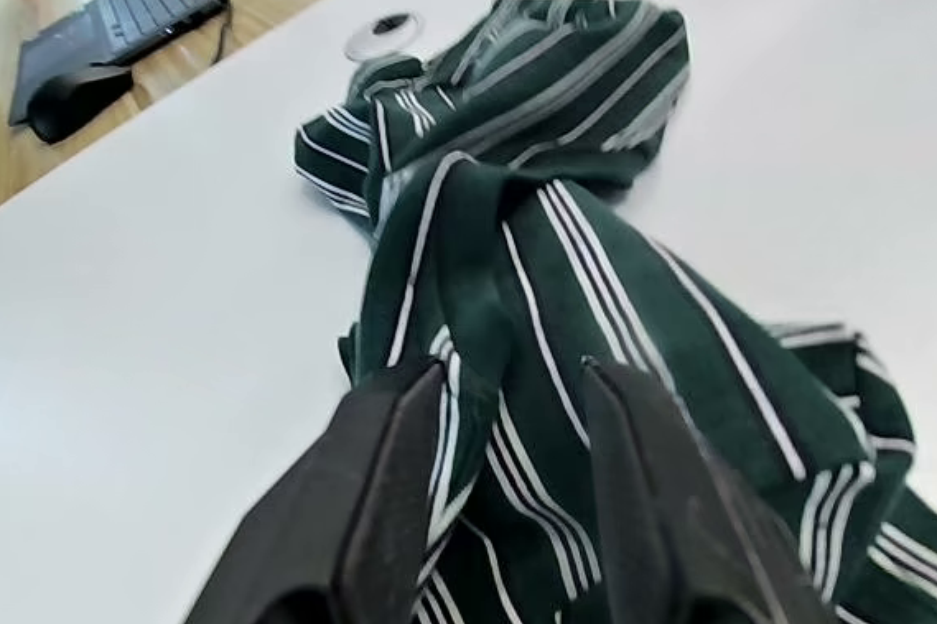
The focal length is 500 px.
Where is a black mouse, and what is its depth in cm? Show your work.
Pixel: (76, 96)
Edges: (30, 126), (118, 68)
Size in pixels = sqrt((118 - 30)^2 + (126 - 68)^2) = 105 px
Physical size ≈ 9.0 cm
Distance = focal length * physical size / size in pixels = 500 * 9.0 / 105 = 42.9 cm
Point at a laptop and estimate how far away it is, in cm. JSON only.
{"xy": [163, 0], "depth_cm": 52.0}
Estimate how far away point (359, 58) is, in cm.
33.0
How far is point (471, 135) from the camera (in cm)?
19.9
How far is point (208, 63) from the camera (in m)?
0.425
